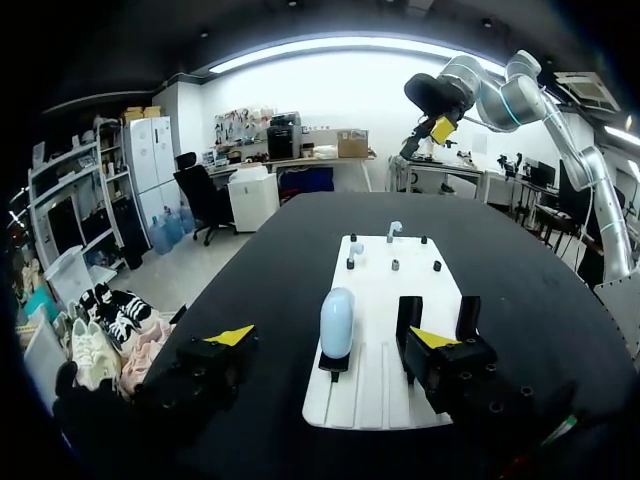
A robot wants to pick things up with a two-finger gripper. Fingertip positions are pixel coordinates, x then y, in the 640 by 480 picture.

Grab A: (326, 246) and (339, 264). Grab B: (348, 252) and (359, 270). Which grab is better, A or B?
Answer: B

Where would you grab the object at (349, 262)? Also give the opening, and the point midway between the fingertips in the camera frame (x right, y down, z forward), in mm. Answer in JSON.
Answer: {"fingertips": [[346, 255], [363, 268]], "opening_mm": 40, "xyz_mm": [27, 13, 283]}

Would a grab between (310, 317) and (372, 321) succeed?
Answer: Yes

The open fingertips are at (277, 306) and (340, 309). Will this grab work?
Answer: No

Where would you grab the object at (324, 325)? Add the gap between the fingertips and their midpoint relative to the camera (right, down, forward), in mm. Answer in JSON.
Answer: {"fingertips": [[309, 334], [367, 338]], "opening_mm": 46, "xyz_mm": [3, 67, 156]}

